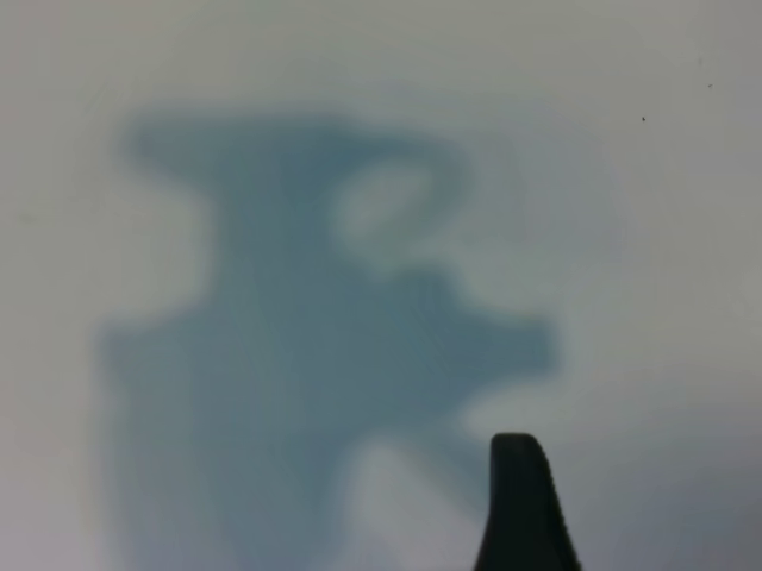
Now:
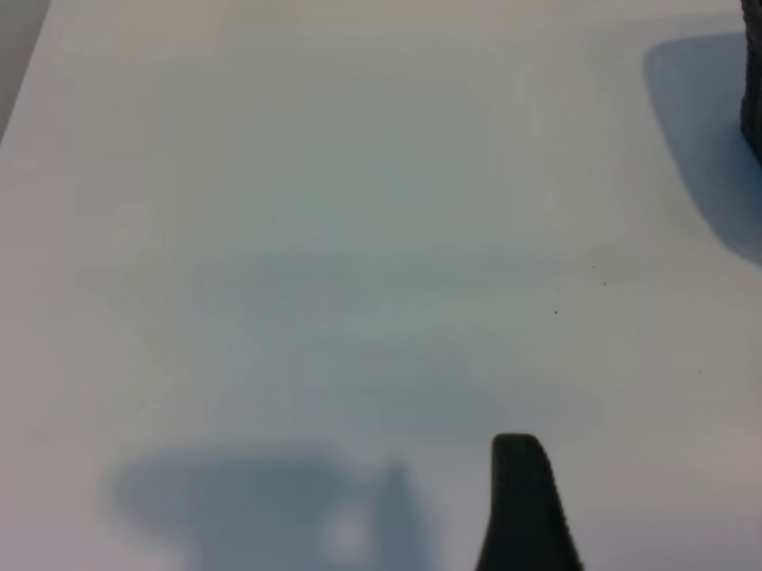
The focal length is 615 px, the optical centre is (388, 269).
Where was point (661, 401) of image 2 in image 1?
[726, 296]
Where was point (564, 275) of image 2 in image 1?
[646, 130]
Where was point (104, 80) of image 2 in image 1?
out of view
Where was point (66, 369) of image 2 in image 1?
[52, 188]
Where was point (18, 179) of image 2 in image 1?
out of view
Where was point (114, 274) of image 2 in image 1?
[100, 72]
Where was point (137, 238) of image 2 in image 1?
[125, 26]
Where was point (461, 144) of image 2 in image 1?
out of view
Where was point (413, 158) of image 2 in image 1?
out of view
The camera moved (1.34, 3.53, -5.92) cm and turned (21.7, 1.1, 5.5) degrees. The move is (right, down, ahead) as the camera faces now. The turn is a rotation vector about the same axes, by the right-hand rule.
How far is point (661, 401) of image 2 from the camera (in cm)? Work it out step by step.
Same point in image 1: (726, 296)
Lens distortion: small
With the camera's turn undone = (726, 296) rotated by (-21.7, -1.1, -5.5) degrees = (751, 507)
Disparity in y = 507 - 401 = 106 px
Pixels from centre = 507 - 269 = 238 px
Depth = (focal length · move down - pixels from centre · move ahead) / disparity = (615 · 3.53 - 238 · (-5.92)) / 106 = (2170.95 - (-1408.96)) / 106 = 3579.91 / 106 = 33.8 cm
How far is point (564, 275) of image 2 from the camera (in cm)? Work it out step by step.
Same point in image 1: (646, 130)
Lens distortion: small
With the camera's turn undone = (646, 130) rotated by (-21.7, -1.1, -5.5) degrees = (624, 343)
Disparity in y = 343 - 275 = 68 px
Pixels from centre = 343 - 269 = 74 px
Depth = (focal length · move down - pixels from centre · move ahead) / disparity = (615 · 3.53 - 74 · (-5.92)) / 68 = (2170.95 - (-438.08)) / 68 = 2609.03 / 68 = 38.4 cm
